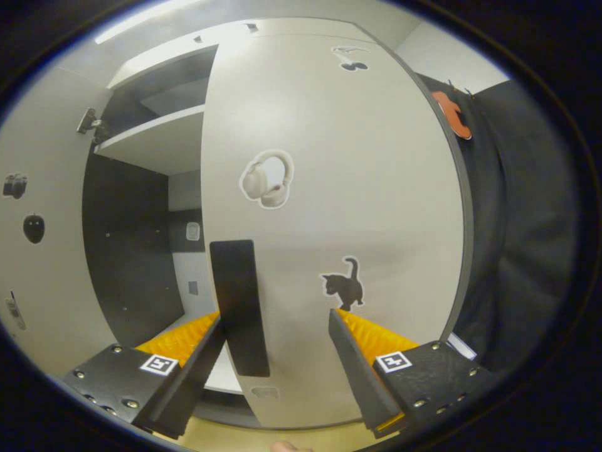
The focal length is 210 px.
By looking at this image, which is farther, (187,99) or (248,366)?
(187,99)

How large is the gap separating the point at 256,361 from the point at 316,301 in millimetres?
74

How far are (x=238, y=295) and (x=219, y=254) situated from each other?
3.3cm

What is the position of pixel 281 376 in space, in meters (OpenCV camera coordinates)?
(-0.014, 0.177, 0.151)

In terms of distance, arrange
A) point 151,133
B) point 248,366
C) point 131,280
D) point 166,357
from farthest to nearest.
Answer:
point 131,280 > point 151,133 > point 248,366 > point 166,357

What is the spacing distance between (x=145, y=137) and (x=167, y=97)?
0.176 m

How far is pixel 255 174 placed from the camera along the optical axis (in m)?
0.147

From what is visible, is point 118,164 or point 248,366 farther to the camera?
point 118,164

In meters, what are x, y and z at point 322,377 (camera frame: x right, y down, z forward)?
(0.029, 0.179, 0.153)

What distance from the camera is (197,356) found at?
0.072 metres

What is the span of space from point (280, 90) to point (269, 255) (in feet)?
0.557

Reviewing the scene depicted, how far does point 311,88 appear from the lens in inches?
5.83

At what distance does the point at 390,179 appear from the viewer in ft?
0.496

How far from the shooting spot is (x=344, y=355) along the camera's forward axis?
99 millimetres

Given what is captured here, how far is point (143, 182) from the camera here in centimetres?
31.7

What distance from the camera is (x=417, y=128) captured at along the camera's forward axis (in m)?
0.152

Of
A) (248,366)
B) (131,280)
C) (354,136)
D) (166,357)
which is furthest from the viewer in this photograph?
(131,280)

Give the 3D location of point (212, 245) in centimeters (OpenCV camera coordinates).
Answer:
(-5.1, 1.3, 10.9)

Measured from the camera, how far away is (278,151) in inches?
5.81

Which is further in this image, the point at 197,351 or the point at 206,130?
the point at 206,130

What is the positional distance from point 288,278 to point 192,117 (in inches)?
9.33

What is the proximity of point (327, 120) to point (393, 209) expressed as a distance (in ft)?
0.327

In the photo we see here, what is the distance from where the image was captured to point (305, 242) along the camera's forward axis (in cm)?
15.0
